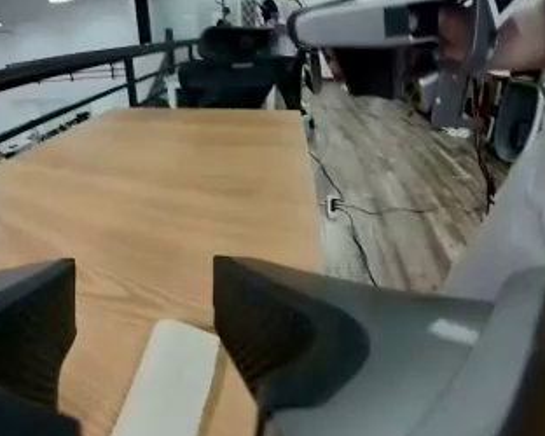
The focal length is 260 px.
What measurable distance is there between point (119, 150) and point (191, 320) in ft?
1.689

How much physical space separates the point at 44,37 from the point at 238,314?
7284mm

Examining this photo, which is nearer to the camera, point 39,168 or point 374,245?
point 39,168

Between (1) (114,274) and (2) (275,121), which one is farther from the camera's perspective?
(2) (275,121)

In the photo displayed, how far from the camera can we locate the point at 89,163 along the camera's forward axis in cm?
52.6

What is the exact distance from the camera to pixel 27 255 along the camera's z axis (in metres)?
0.288

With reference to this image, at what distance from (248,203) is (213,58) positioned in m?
0.800

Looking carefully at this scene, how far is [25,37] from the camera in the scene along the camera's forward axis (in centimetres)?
322.1

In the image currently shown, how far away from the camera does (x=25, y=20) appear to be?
9.609 feet

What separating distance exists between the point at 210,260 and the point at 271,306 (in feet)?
0.971

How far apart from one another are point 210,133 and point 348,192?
1.503m

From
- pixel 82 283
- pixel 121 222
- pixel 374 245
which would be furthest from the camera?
pixel 374 245

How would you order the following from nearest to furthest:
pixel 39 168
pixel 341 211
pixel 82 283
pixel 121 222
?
pixel 82 283 → pixel 121 222 → pixel 39 168 → pixel 341 211

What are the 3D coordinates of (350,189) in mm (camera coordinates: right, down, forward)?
(575, -194, 2093)

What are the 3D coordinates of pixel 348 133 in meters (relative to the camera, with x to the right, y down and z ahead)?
(0.870, -0.873, 2.979)

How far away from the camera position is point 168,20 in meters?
4.568

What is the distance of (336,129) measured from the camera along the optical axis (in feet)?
9.963

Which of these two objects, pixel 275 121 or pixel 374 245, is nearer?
pixel 275 121

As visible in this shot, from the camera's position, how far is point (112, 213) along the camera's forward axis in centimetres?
40.4

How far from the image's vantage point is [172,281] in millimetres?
327

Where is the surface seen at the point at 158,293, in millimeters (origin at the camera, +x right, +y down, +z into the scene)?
(-129, 99, 309)

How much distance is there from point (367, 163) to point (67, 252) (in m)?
2.450

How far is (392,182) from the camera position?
2185 mm
